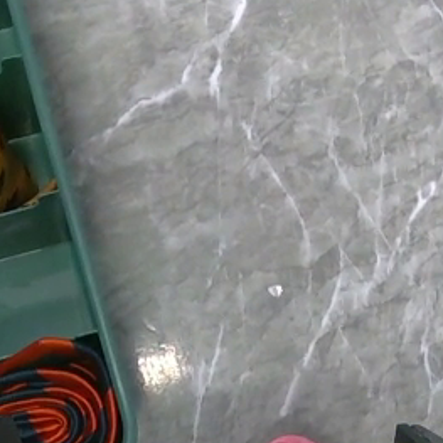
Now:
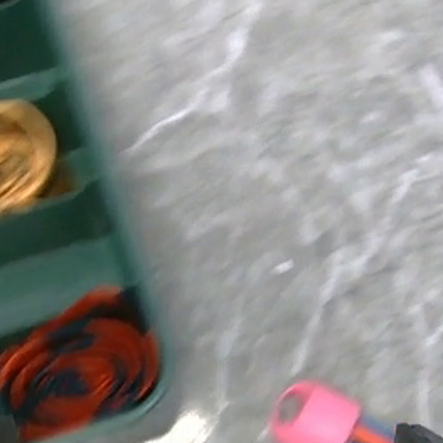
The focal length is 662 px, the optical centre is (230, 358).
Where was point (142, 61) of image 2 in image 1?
[122, 23]
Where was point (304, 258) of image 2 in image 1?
[300, 281]
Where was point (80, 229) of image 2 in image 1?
[36, 237]
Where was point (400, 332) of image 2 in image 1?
[403, 375]
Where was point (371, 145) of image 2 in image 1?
[389, 148]
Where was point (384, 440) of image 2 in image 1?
out of view
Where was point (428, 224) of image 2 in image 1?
out of view
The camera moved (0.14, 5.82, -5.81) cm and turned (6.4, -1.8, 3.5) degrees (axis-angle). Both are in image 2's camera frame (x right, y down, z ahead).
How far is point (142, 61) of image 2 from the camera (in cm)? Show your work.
Match in image 1: (122, 23)
Lens distortion: small
Corrected for the turn = (122, 23) rotated by (-6.4, 1.8, -3.5) degrees = (131, 119)
Disparity in y = 119 - 61 = 58 px
Pixels from centre = 119 - 358 = -239 px
Depth = (focal length * move down - pixels from centre * move ahead) / disparity = (662 * 5.82 - (-239) * (-5.81)) / 58 = (3852.84 - 1388.59) / 58 = 2464.25 / 58 = 42.5 cm
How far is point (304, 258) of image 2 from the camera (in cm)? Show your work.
Match in image 1: (300, 281)
Lens distortion: small
Corrected for the turn = (300, 281) rotated by (-6.4, 1.8, -3.5) degrees = (318, 350)
Disparity in y = 350 - 258 = 92 px
Pixels from centre = 350 - 358 = -8 px
Depth = (focal length * move down - pixels from centre * move ahead) / disparity = (662 * 5.82 - (-8) * (-5.81)) / 92 = (3852.84 - 46.48) / 92 = 3806.36 / 92 = 41.4 cm
